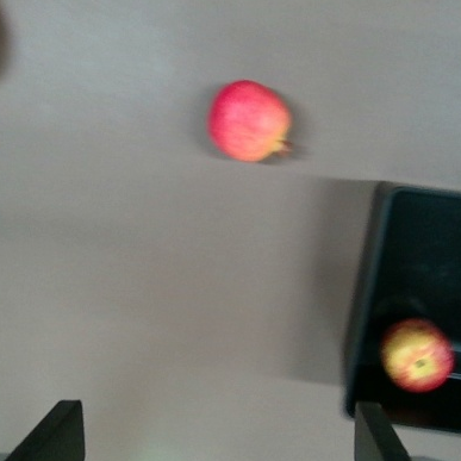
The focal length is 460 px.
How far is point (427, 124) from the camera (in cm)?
47.9
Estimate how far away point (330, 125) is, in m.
0.487
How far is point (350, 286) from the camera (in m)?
0.538
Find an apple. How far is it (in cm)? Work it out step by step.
Position in the image: (417, 353)
Opposite edges: (396, 324), (437, 386)
Size in pixels = sqrt((437 - 396)^2 + (386 - 324)^2) = 74 px
Actual size: about 7.7 cm
Distance = focal length * actual size / size in pixels = 460 * 7.7 / 74 = 47.9 cm
